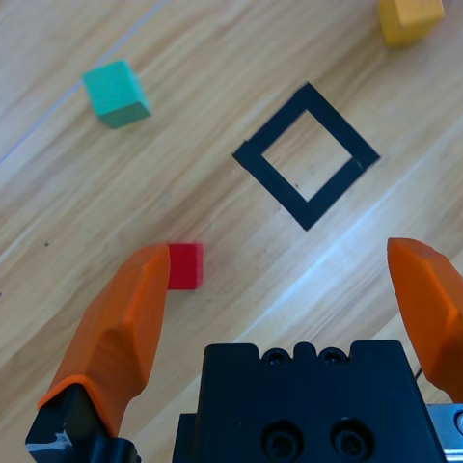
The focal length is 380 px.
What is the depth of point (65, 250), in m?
0.366
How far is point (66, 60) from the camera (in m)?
0.364
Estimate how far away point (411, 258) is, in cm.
12.0
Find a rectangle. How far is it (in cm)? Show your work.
Position in the image: (271, 189)
Opposite edges: (270, 118), (344, 193)
Apparent size = √((344 - 270)² + (193 - 118)²) = 105 px
Actual size ≈ 10.1 cm
Depth = focal length × actual size / apparent size = 380 × 10.1 / 105 = 36.6 cm
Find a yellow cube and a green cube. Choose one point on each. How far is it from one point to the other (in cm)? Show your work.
Yellow cube: at (410, 17), depth ≈ 32.5 cm
Green cube: at (117, 94), depth ≈ 32.4 cm
Offset across the image ≈ 26.1 cm
Depth offset = 32.5 - 32.4 = 0.1 cm
Distance = √(offset across the image² + depth offset²) = √(26.1² + 0.1²) = 26.1 cm
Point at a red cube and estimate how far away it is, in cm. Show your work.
Position in the image: (184, 265)
Opposite edges: (185, 243), (185, 289)
Apparent size = 289 - 243 = 46 px
Actual size ≈ 4.0 cm
Depth = focal length × actual size / apparent size = 380 × 4.0 / 46 = 33.0 cm
